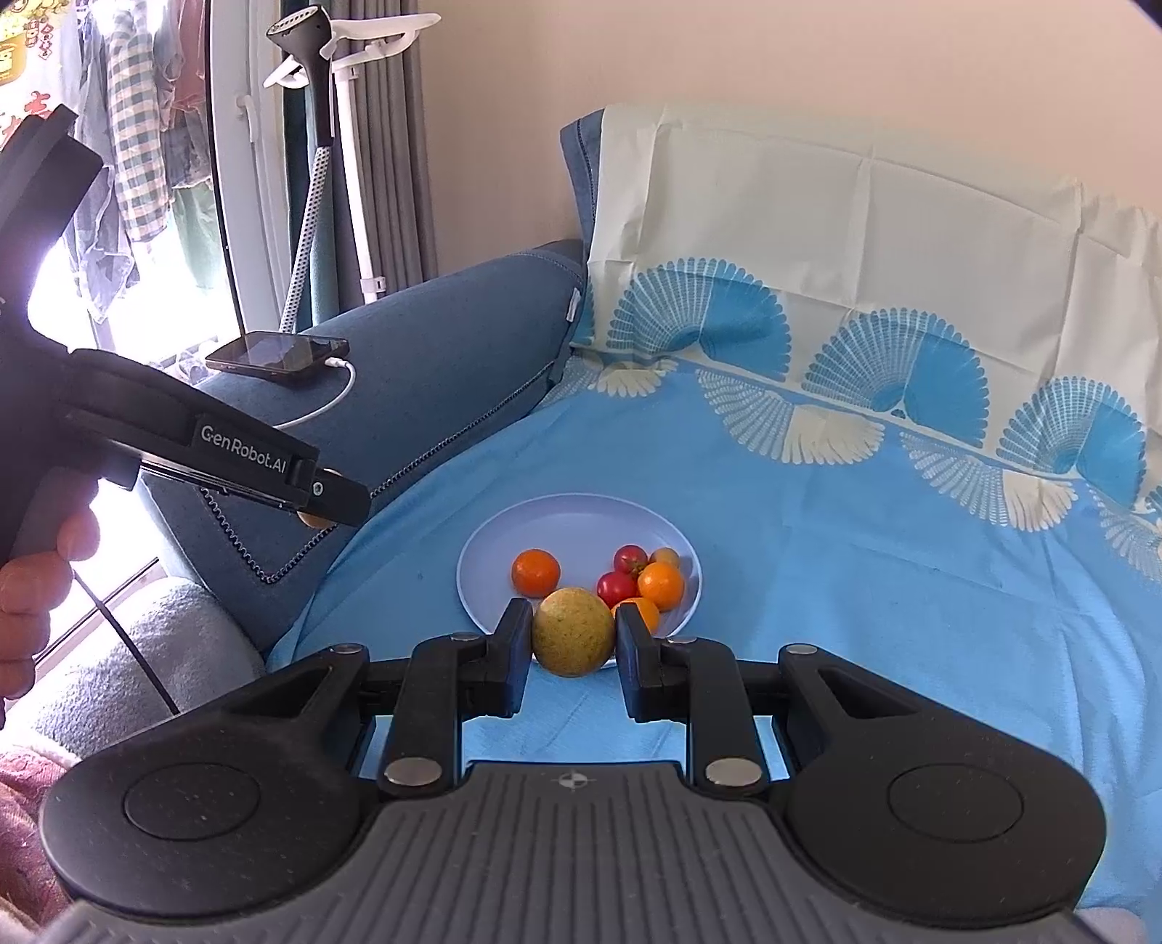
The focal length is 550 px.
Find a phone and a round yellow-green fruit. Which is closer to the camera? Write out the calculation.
Phone: pixel (272, 355), depth ≈ 43.7 cm
Round yellow-green fruit: pixel (571, 624), depth ≈ 13.0 cm
Compare the depths: 13.0 < 43.7
Answer: round yellow-green fruit
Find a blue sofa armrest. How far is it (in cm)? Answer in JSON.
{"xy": [457, 355], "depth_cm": 56.8}
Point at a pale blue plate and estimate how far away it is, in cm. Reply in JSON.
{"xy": [579, 529], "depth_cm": 48.8}
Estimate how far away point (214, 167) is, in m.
0.80
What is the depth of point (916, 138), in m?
0.49
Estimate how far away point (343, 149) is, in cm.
72.3
